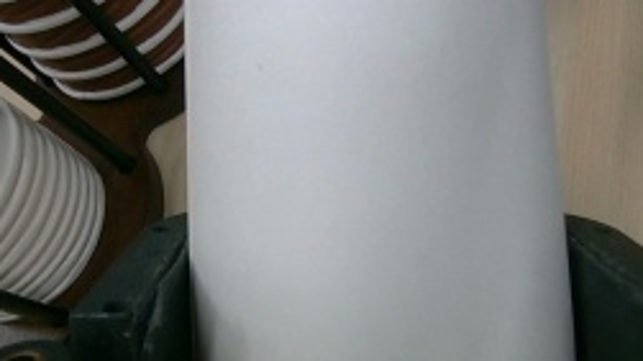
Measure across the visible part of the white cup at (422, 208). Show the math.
Real size: about 4.9 cm
Endpoints: (189, 210), (558, 208)
Apparent size = sqrt((558 - 189)^2 + (210 - 208)^2) = 369 px
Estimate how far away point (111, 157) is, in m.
0.214
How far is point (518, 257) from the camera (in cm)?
6.7
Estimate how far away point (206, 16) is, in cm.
7.2
